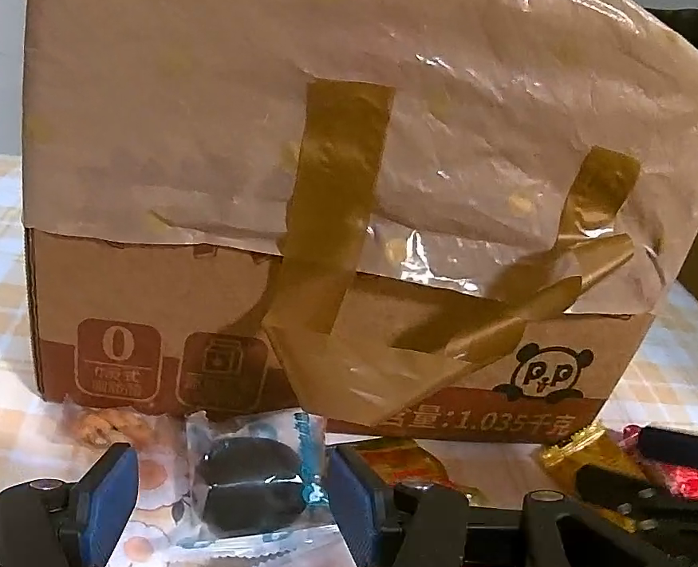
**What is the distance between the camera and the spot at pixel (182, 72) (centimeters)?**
17.8 cm.

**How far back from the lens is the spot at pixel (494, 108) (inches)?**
7.9 in.

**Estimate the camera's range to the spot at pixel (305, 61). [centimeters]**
18.2 cm.

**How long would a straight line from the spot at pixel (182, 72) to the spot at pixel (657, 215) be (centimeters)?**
20.3 cm.

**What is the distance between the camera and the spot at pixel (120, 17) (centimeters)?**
16.4 cm.

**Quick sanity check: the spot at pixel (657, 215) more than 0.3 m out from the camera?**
No.

